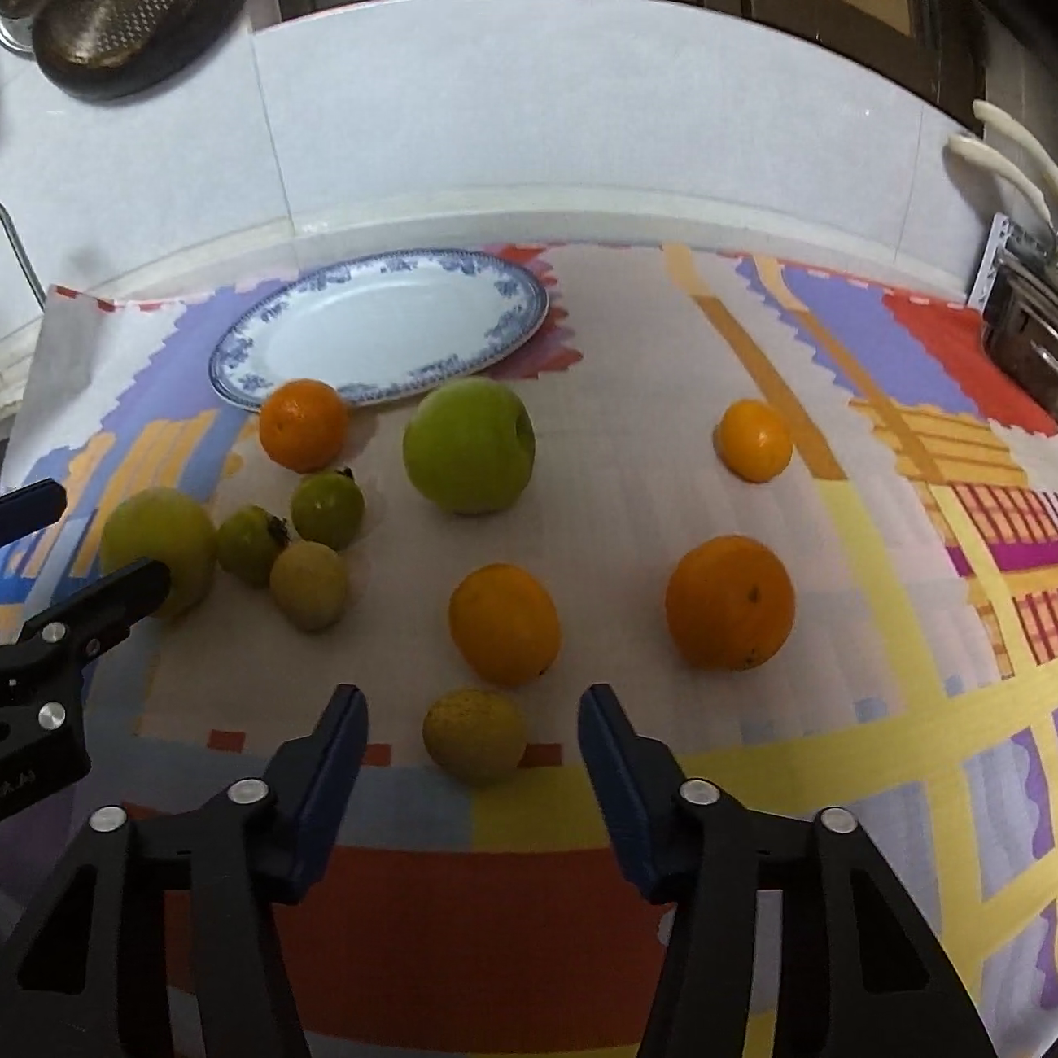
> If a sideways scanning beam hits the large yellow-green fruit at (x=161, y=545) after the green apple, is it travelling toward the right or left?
left
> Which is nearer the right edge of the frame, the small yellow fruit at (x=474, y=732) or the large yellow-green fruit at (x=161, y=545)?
the small yellow fruit
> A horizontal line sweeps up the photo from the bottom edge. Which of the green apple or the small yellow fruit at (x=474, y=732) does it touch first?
the small yellow fruit
